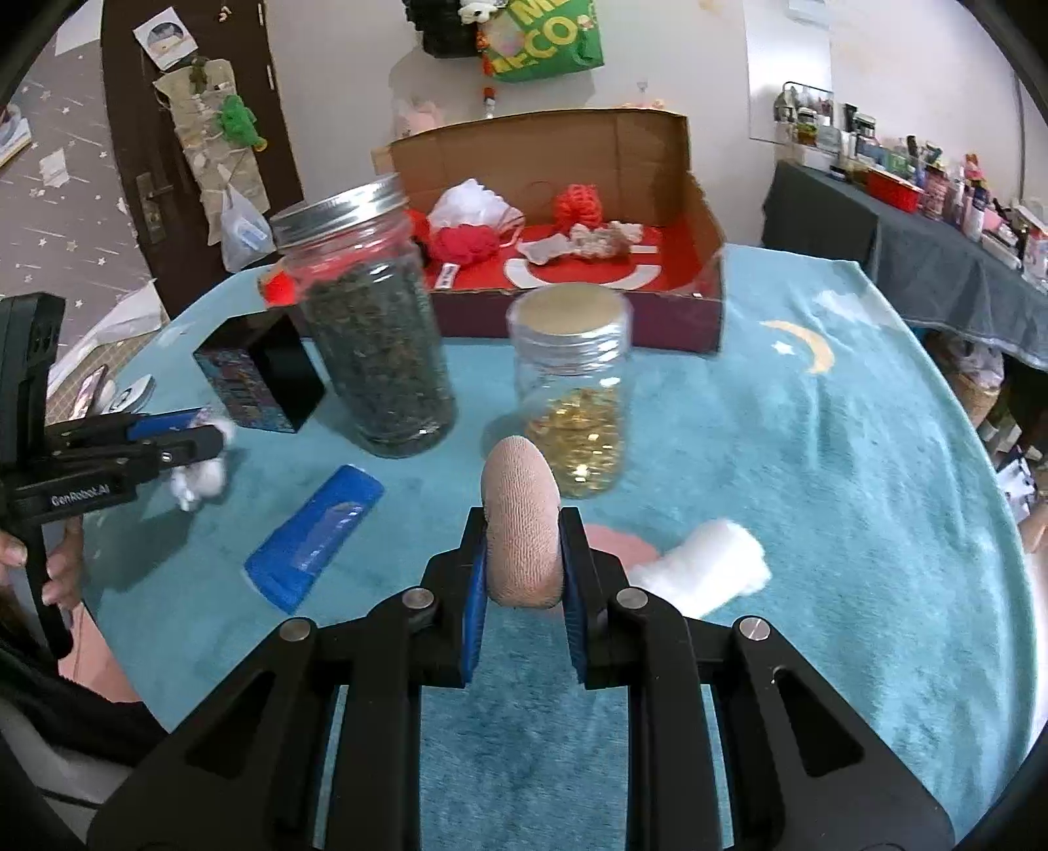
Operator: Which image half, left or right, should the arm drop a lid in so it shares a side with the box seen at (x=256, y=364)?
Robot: left
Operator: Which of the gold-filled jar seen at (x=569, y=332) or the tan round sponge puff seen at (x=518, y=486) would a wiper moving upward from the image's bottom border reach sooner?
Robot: the tan round sponge puff
